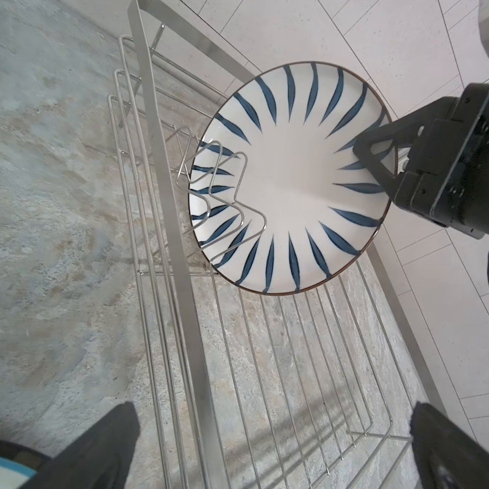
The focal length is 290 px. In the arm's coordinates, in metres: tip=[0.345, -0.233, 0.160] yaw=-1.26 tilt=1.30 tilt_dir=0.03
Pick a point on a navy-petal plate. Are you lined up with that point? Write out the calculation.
Navy-petal plate: at (285, 127)
Spot straight below the gripper: (87, 471)
Offset right in the image ≈ 0.034 m
Offset up in the image ≈ 0.246 m
Image right, in the arm's axes = (cos(yaw), sin(yaw)) = (cos(-1.26), sin(-1.26)) = (0.306, -0.952)
Image up, in the arm's axes = (-sin(yaw), cos(yaw)) = (0.952, 0.306)
Move = offset right × image right + offset up × image up = 0.034 × (0.306, -0.952) + 0.246 × (0.952, 0.306) = (0.245, 0.043) m
New position = tip + move = (0.345, -0.233) + (0.245, 0.043) = (0.590, -0.190) m
Distance to move = √(0.245² + 0.043²) = 0.249 m
Lined up (within 0.02 m)? 0.249 ≥ 0.02, so no
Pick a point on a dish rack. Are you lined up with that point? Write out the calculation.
Dish rack: at (285, 384)
Spot straight below the gripper: (87, 471)
Offset right in the image ≈ 0.176 m
Offset up in the image ≈ 0.087 m
Image right, in the arm's axes = (cos(yaw), sin(yaw)) = (cos(-1.26), sin(-1.26)) = (0.306, -0.952)
Image up, in the arm's axes = (-sin(yaw), cos(yaw)) = (0.952, 0.306)
Move = offset right × image right + offset up × image up = 0.176 × (0.306, -0.952) + 0.087 × (0.952, 0.306) = (0.137, -0.141) m
New position = tip + move = (0.345, -0.233) + (0.137, -0.141) = (0.482, -0.374) m
Distance to move = √(0.137² + (-0.141)²) = 0.197 m
Lined up (within 0.02 m)? 0.197 ≥ 0.02, so no
